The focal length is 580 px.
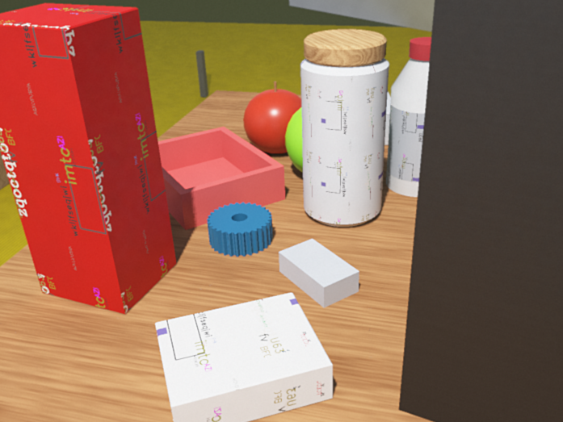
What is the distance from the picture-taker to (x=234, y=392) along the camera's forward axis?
0.971 feet

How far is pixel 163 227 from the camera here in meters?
0.42

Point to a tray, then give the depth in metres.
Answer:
[213,165], 0.601 metres

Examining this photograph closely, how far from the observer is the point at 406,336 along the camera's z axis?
0.29 m

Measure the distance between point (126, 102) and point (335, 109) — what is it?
15.5 centimetres

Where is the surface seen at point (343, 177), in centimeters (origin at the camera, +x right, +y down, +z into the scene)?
(4.9, -2.6, 45.8)

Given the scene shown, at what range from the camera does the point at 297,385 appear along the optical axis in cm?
30.7

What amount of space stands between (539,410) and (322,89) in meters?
0.26

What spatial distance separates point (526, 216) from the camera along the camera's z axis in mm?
230

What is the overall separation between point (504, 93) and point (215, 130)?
1.378ft

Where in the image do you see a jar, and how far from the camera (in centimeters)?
[343,125], 43.7 centimeters

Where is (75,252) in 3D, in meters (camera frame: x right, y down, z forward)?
(-0.135, 0.028, 0.383)

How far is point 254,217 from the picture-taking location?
463 millimetres

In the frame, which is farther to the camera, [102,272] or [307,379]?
[102,272]

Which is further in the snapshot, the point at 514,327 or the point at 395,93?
the point at 395,93

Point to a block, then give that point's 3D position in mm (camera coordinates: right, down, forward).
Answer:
(319,272), at (26, 42, 399)

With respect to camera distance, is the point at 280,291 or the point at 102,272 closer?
the point at 102,272

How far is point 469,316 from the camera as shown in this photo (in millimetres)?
264

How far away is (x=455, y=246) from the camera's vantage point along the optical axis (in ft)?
0.82

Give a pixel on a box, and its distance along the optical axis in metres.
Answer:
(79,147), 0.338 metres

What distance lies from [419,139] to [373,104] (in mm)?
86
